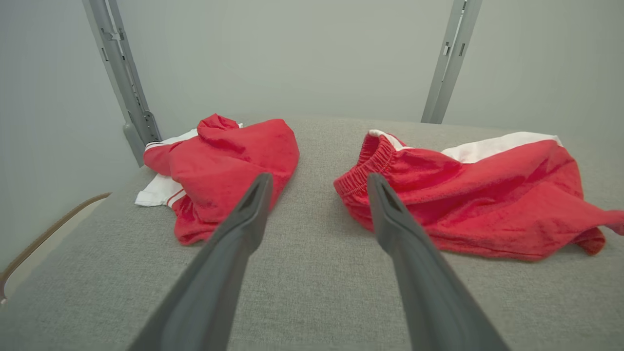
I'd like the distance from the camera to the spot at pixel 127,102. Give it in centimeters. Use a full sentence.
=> In camera coordinates, the spot at pixel 127,102 has a depth of 74.8 cm.
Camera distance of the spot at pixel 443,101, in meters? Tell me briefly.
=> The depth of the spot at pixel 443,101 is 0.770 m.
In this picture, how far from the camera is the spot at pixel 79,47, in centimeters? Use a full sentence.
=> Measured from the camera, the spot at pixel 79,47 is 55.5 cm away.
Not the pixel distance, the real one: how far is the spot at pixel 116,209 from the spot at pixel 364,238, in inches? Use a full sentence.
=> The segment joining the spot at pixel 116,209 and the spot at pixel 364,238 has a length of 11.4 in.
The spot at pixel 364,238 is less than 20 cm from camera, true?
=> No
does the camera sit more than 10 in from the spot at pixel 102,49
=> Yes
